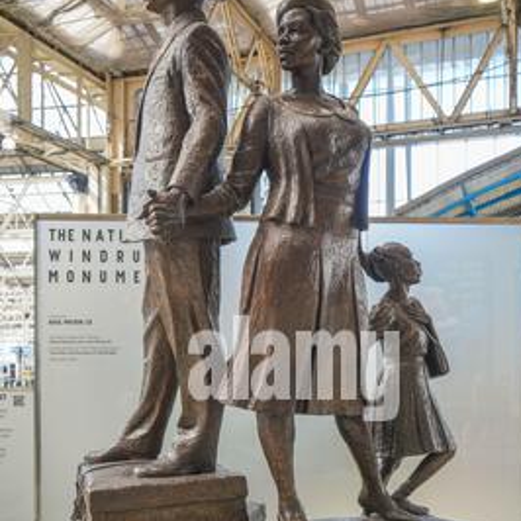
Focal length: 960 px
### What is the depth value of the bronze statue of woman at 302,251 in centimetres?
~397 centimeters

### What is the distance between the camera and the bronze statue of child at 412,377 in centimetres?
~447 centimeters

### Distance of the bronze shoe at 173,467 from the lens in centimetres?
~418 centimeters

